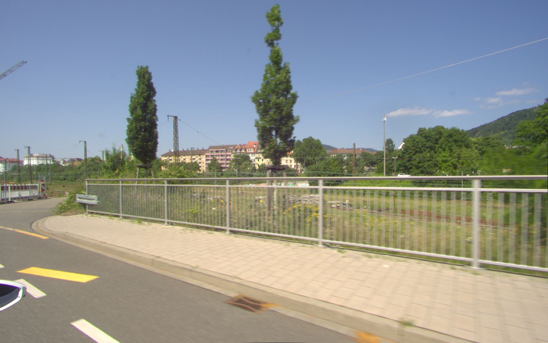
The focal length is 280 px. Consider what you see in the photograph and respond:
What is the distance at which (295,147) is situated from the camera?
8.49 meters

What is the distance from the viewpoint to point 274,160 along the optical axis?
845 cm

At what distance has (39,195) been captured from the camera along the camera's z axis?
21.3m

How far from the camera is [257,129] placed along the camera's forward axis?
27.2 ft

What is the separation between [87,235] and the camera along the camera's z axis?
22.2 feet

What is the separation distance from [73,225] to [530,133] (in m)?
84.2

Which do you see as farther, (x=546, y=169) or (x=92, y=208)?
(x=92, y=208)

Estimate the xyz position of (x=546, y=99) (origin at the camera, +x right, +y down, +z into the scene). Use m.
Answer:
(62.14, -16.85, 63.90)

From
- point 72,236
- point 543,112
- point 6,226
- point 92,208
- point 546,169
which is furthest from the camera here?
point 543,112

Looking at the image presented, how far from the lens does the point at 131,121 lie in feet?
39.4

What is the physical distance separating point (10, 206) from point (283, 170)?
14.8 meters

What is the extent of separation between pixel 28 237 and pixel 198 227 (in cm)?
415

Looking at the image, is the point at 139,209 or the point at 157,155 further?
the point at 157,155

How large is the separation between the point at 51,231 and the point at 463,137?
89.6 meters

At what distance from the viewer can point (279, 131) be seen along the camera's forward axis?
27.0 feet

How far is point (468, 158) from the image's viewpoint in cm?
7168

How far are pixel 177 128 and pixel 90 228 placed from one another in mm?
36194

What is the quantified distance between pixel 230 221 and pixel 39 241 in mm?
4439

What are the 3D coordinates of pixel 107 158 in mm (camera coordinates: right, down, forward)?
(-17927, -1846, 30154)

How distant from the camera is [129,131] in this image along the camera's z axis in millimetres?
12038

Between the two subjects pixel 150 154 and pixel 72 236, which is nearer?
pixel 72 236

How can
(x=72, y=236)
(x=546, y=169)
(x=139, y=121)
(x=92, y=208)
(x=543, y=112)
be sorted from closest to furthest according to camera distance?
(x=546, y=169)
(x=72, y=236)
(x=92, y=208)
(x=139, y=121)
(x=543, y=112)

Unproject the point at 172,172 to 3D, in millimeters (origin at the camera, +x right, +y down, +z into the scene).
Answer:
(-7032, -305, 19286)
